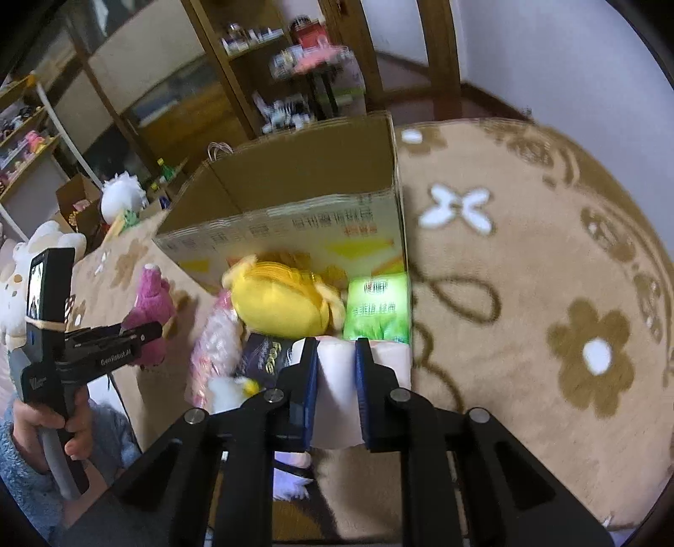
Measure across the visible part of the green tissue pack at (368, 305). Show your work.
Real span: about 5.0 cm
Endpoints: (346, 304), (408, 308)
Span in the image = sqrt((408 - 346)^2 + (308 - 304)^2) = 62 px
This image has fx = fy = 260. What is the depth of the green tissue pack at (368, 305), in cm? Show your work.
Depth = focal length * real span / span in the image = 260 * 5.0 / 62 = 21.0 cm
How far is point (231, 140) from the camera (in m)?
1.237
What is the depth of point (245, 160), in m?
0.286
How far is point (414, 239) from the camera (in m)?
0.262
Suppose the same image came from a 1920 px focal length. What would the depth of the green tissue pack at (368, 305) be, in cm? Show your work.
Depth = focal length * real span / span in the image = 1920 * 5.0 / 62 = 154.8 cm
